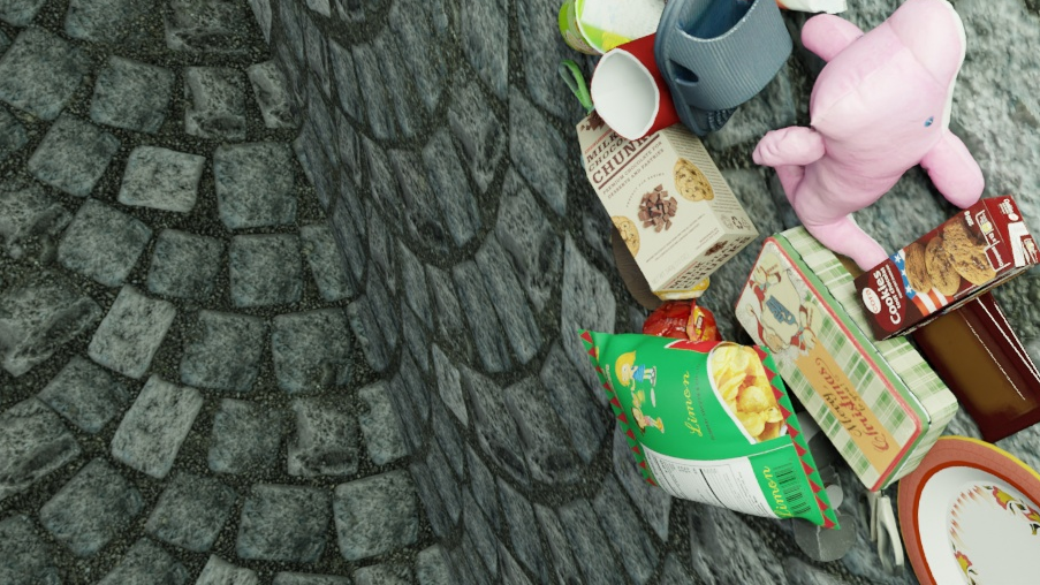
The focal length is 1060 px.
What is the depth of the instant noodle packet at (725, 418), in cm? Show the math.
Edges: (582, 333), (838, 525)
True span: about 30.6 cm
Span in the image = sqrt((838 - 582)^2 + (525 - 333)^2) = 320 px
Depth = focal length * true span / span in the image = 1060 * 30.6 / 320 = 101.4 cm
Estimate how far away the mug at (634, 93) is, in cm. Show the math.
Edges: (616, 46), (642, 138)
True span: about 8.7 cm
Span in the image = sqrt((642 - 616)^2 + (138 - 46)^2) = 96 px
Depth = focal length * true span / span in the image = 1060 * 8.7 / 96 = 96.1 cm
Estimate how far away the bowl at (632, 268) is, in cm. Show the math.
Edges: (612, 227), (661, 305)
True span: about 10.4 cm
Span in the image = sqrt((661 - 612)^2 + (305 - 227)^2) = 92 px
Depth = focal length * true span / span in the image = 1060 * 10.4 / 92 = 119.8 cm
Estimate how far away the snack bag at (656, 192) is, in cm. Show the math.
Edges: (594, 112), (694, 287)
True span: about 19.9 cm
Span in the image = sqrt((694 - 594)^2 + (287 - 112)^2) = 202 px
Depth = focal length * true span / span in the image = 1060 * 19.9 / 202 = 104.4 cm
